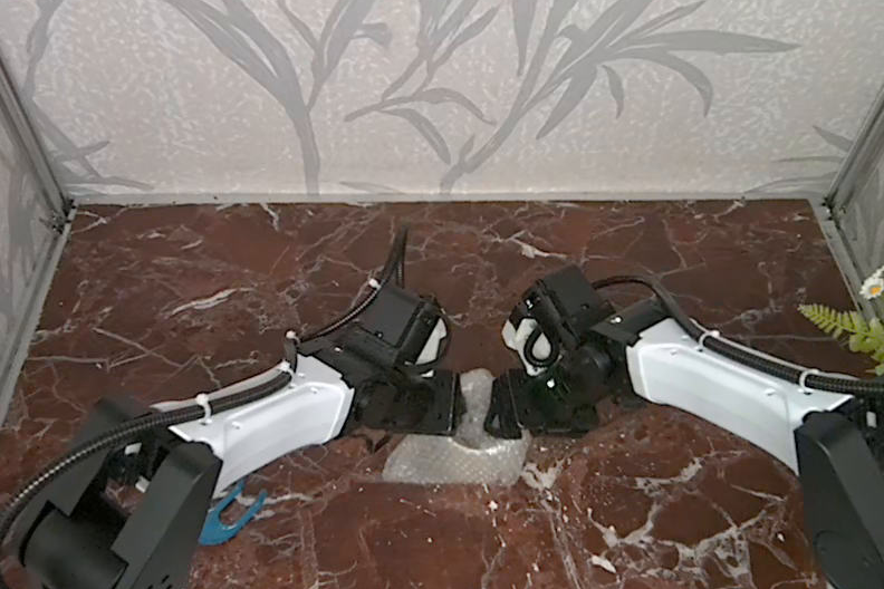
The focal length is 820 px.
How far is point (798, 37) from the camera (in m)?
1.074
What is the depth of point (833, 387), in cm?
54.7
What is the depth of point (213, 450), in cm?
51.8
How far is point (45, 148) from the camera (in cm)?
118.1
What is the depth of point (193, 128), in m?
1.173
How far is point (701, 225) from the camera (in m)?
1.203
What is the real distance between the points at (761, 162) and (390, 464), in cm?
73.7
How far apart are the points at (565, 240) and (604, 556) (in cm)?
46.2
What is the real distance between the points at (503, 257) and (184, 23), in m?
0.528
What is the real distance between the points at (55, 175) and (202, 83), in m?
0.288
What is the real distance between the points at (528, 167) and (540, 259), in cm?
15.8
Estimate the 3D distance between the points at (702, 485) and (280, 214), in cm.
68.2
